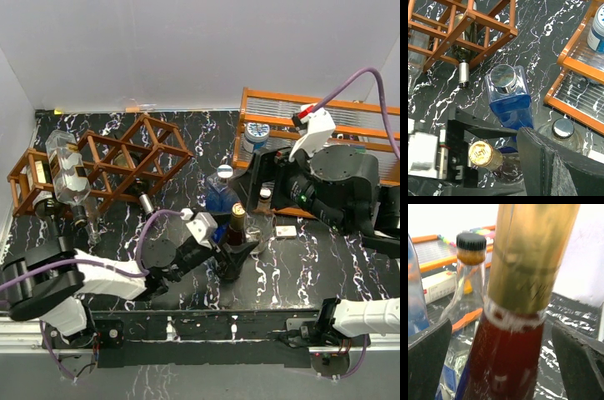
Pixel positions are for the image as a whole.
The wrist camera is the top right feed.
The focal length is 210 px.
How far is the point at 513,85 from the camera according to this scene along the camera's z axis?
11.20 inches

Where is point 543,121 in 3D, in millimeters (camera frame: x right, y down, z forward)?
(95, 62, 563)

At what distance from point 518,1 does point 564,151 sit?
705mm

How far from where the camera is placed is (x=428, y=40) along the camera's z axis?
62.1 cm

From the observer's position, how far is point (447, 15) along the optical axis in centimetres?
59.4

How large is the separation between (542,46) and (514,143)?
29.1 centimetres

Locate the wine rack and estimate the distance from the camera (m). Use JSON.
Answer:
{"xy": [470, 7], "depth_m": 0.438}

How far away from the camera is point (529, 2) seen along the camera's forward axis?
0.710 metres

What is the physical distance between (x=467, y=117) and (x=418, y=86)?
16.12 inches

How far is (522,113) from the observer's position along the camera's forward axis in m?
0.342

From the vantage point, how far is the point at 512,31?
1.570 feet

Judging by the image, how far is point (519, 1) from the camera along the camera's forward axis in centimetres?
71.7

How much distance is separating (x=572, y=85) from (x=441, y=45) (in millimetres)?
355

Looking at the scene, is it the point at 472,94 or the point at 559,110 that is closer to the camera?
the point at 559,110

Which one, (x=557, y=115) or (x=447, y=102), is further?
(x=447, y=102)

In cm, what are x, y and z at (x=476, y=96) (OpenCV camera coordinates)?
(-8.7, -0.5, 61.9)

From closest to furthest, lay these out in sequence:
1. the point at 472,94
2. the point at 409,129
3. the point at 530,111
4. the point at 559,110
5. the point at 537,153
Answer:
the point at 537,153 < the point at 409,129 < the point at 530,111 < the point at 559,110 < the point at 472,94

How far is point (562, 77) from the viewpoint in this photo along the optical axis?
0.554 metres
